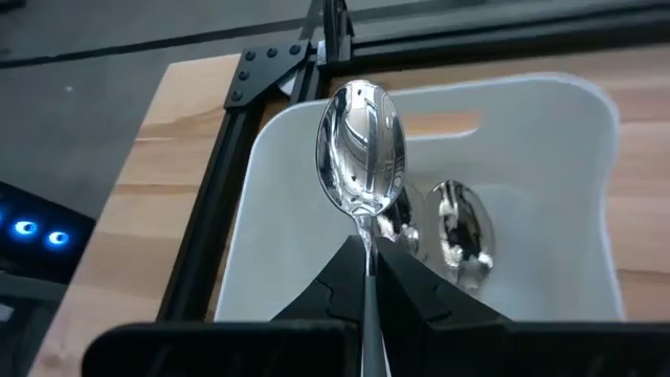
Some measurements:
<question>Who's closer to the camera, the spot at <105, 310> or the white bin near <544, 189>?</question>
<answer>the white bin near <544, 189></answer>
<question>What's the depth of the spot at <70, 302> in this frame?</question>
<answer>26.3 centimeters</answer>
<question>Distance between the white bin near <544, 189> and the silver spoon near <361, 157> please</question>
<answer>11.8 centimeters</answer>
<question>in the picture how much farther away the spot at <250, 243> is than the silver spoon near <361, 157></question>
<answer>2.9 centimeters</answer>
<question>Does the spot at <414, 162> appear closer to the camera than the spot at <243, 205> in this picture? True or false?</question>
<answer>false</answer>
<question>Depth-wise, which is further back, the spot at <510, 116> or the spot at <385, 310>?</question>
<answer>the spot at <510, 116></answer>
